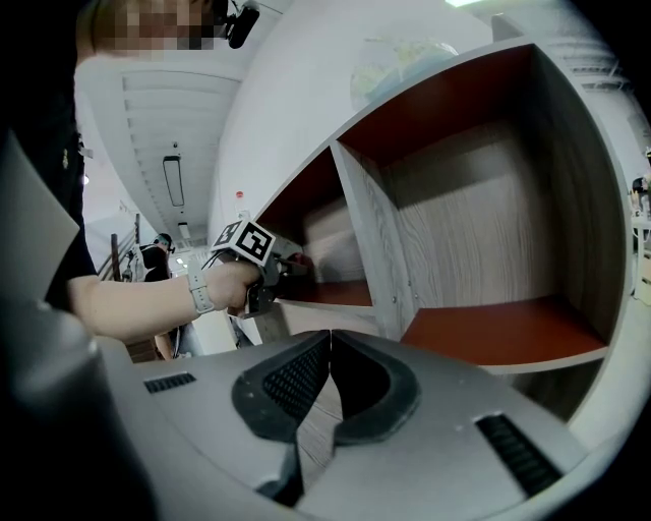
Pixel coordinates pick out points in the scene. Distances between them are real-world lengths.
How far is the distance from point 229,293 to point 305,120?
468 mm

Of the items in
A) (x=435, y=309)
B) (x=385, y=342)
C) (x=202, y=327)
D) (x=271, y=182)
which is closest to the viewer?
(x=385, y=342)

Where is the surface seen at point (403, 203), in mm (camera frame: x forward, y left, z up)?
(241, -132, 95)

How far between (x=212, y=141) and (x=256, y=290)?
88.17 inches

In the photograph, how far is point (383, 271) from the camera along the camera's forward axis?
179 millimetres

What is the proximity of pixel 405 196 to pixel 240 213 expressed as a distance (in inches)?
24.68

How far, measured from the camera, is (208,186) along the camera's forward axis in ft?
6.864

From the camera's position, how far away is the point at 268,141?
19.72 inches

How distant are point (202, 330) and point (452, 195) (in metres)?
1.872

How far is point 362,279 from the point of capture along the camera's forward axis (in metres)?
0.331

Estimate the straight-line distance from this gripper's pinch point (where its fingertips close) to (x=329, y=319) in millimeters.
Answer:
362

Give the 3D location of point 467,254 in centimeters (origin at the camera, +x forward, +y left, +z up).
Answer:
(18.4, -21.1, 0.5)

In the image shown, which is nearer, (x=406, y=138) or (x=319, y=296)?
(x=406, y=138)

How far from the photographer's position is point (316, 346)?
89 mm

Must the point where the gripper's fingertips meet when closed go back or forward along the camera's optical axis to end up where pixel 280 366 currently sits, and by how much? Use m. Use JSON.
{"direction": "back", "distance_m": 0.045}

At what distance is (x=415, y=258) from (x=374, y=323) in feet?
0.573

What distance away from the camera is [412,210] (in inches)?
9.19

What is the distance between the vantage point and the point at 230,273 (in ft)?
0.713

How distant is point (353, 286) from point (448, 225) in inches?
7.70

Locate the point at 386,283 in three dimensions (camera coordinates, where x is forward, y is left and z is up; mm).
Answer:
(178, -72, -31)

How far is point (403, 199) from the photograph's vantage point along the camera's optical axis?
24.0cm

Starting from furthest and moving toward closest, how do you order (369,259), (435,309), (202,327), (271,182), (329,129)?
(202,327), (271,182), (329,129), (435,309), (369,259)

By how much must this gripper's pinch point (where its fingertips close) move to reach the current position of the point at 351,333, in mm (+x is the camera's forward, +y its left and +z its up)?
(-8, -24, 2)

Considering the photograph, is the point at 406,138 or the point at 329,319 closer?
the point at 406,138

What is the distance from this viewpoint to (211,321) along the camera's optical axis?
1.220 meters

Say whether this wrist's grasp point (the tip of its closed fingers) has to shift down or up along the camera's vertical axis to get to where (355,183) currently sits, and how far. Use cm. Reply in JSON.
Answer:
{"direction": "up", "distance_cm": 14.1}

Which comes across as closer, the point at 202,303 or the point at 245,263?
the point at 202,303
